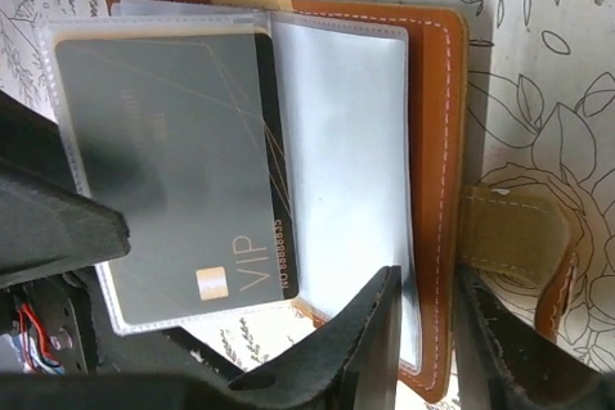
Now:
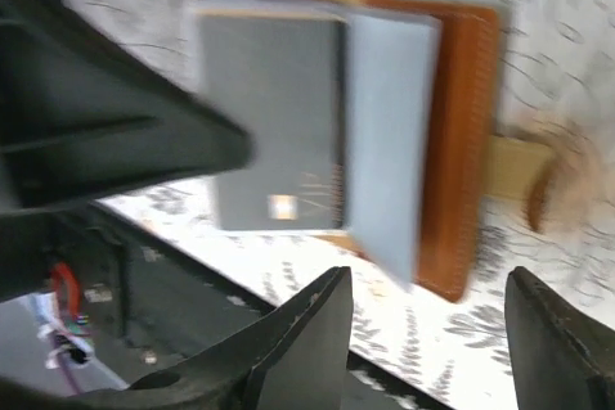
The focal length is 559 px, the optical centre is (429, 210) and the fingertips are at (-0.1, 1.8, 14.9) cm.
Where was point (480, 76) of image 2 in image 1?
[445, 104]
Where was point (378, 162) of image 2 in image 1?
[335, 211]
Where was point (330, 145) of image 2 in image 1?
[270, 197]
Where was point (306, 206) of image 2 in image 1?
[244, 277]
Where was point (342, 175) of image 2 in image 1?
[287, 232]
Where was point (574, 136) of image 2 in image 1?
[570, 188]
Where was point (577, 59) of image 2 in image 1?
[566, 80]
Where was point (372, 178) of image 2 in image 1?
[327, 231]
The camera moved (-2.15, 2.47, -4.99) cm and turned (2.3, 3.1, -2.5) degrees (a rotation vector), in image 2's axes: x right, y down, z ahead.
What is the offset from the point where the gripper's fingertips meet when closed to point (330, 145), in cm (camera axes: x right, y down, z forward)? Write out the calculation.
Same point in image 1: (270, 197)
Lens distortion: small
Corrected for the turn = (270, 197) rotated by (-2.3, -3.1, 2.5) degrees = (237, 212)
Disparity in x = 237 − 330 = -93 px
Pixels from centre = 237 − 429 = -192 px
Depth = (focal length × move right − pixels from centre × move ahead) ÷ disparity = (559 × (-2.15) − (-192) × (-4.99)) ÷ (-93) = (-1201.85 − 958.08) ÷ (-93) = -2159.93 ÷ (-93) = 23.2 cm
Right of the camera = (x − centre x) × depth ÷ focal length = (330 − 429) × 23.2 ÷ 559 = -4.1 cm
Down from the camera = (y − centre y) × depth ÷ focal length = (145 − 210) × 23.2 ÷ 559 = -2.7 cm
Offset = (right, down, depth) − fingertips = (-4.1, -2.7, 23.2) − (-0.1, 1.8, 14.9) = (-4.0, -4.5, 8.3) cm
Would the fingertips close on that exact spot? no
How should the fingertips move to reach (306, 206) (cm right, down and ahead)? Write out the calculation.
Same point in image 1: (244, 277)
Lens distortion: small
Corrected for the turn = (244, 277) rotated by (-2.3, -3.1, 2.5) degrees = (205, 292)
Disparity in x = 205 − 306 = -101 px
Pixels from centre = 205 − 429 = -224 px
Depth = (focal length × move right − pixels from centre × move ahead) ÷ disparity = (559 × (-2.15) − (-224) × (-4.99)) ÷ (-101) = (-1201.85 − 1117.76) ÷ (-101) = -2319.61 ÷ (-101) = 23.0 cm
Right of the camera = (x − centre x) × depth ÷ focal length = (306 − 429) × 23.0 ÷ 559 = -5.1 cm
Down from the camera = (y − centre y) × depth ÷ focal length = (206 − 210) × 23.0 ÷ 559 = -0.2 cm
Offset = (right, down, depth) − fingertips = (-5.1, -0.2, 23.0) − (-0.1, 1.8, 14.9) = (-5.0, -2.0, 8.1) cm
Would the fingertips close on that exact spot? no
